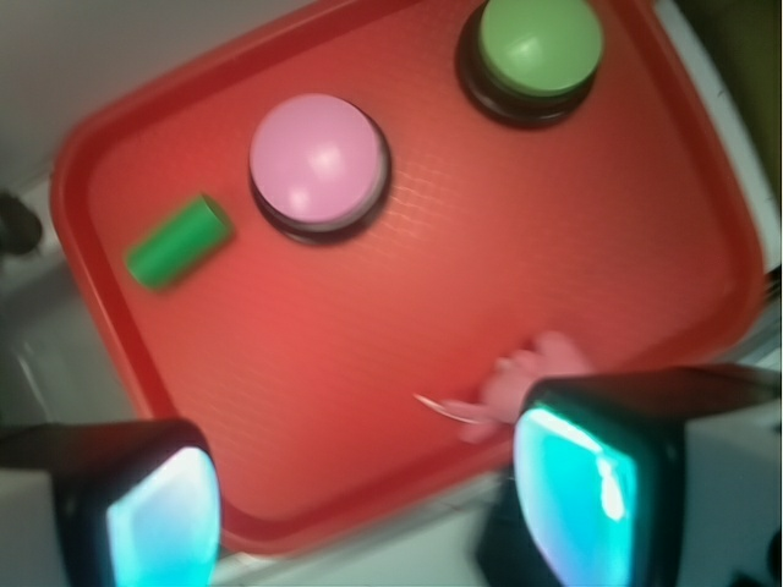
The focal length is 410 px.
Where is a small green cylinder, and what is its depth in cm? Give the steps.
Location: (179, 242)
Edge pixels: (136, 279), (222, 210)
Size in pixels = √((222 - 136)² + (279 - 210)²) = 110 px
Actual size ≈ 6.7 cm
Distance = focal length · actual size / size in pixels = 410 · 6.7 / 110 = 25.0 cm
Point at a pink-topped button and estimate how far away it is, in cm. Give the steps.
Location: (318, 165)
Edge pixels: (267, 113), (366, 212)
Size in pixels = √((366 - 267)² + (212 - 113)²) = 140 px
Actual size ≈ 7.5 cm
Distance = focal length · actual size / size in pixels = 410 · 7.5 / 140 = 22.0 cm
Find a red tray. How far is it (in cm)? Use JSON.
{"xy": [404, 306], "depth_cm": 25.6}
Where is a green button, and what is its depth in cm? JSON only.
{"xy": [535, 55], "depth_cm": 21.4}
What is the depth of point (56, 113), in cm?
23.9
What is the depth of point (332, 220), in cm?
21.6
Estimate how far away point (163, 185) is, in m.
0.257
